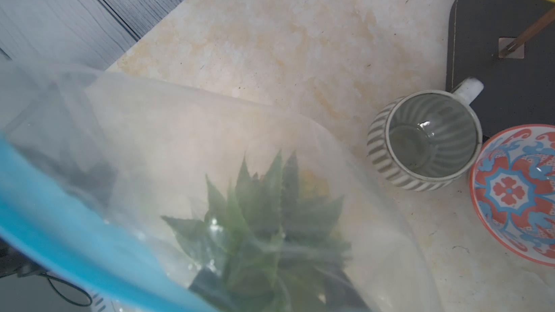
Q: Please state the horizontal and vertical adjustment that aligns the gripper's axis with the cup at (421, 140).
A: 17.7 centimetres right; 3.4 centimetres down.
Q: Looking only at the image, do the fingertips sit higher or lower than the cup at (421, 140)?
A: Lower.
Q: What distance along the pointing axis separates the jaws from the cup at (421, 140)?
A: 17.9 centimetres.
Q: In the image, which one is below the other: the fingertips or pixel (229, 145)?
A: The fingertips.
